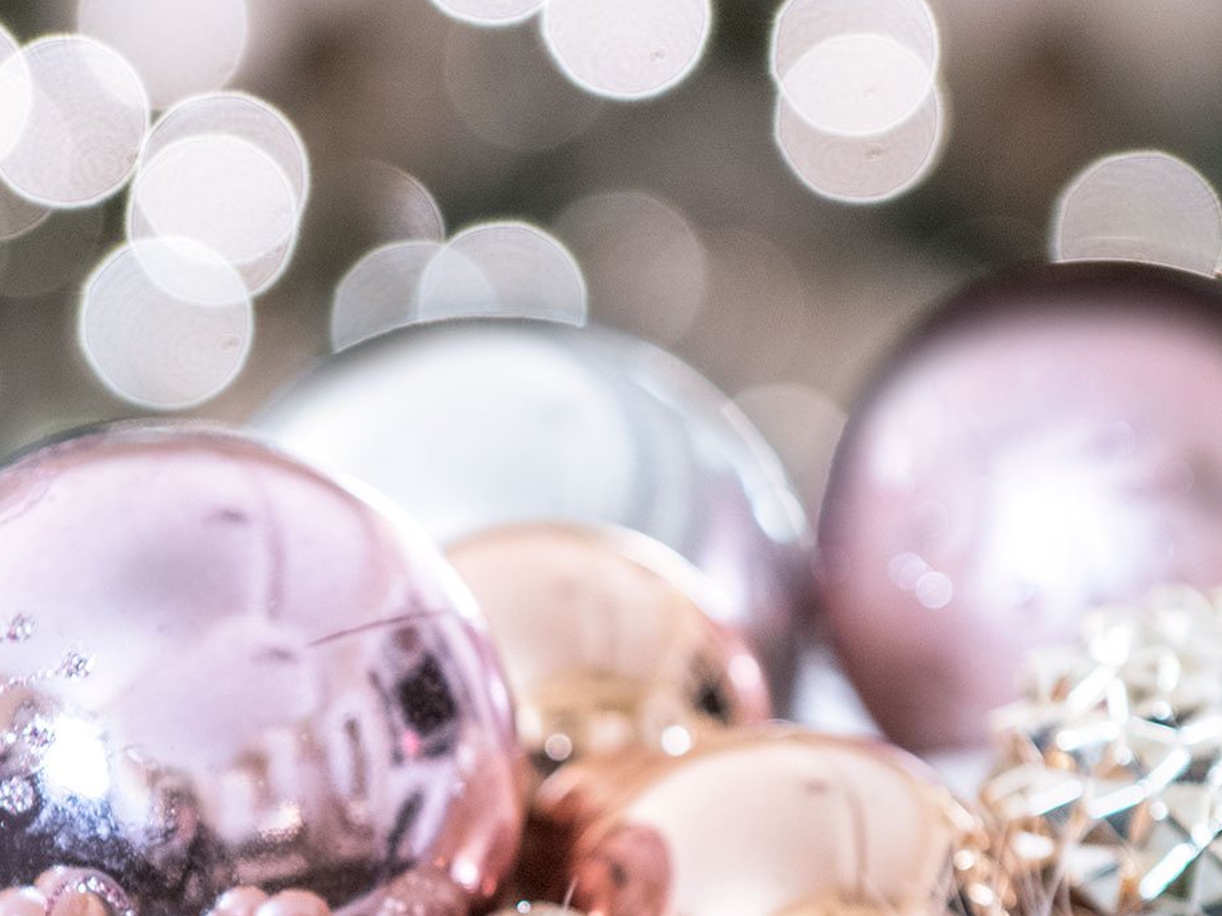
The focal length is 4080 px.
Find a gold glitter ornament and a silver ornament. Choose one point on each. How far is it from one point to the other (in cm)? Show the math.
Gold glitter ornament: pixel (1186, 799), depth ≈ 39.2 cm
Silver ornament: pixel (564, 451), depth ≈ 49.9 cm
Difference in the image plane ≈ 7.7 cm
Depth difference = 49.9 - 39.2 = 10.7 cm
Straight-line distance = sqrt(difference in the image plane^2 + depth difference^2) = sqrt(7.7^2 + 10.7^2) = 13.2 cm
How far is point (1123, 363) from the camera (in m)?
0.51
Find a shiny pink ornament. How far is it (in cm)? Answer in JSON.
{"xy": [166, 731], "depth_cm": 36.5}
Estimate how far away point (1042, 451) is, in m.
0.50
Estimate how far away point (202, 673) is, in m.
0.37
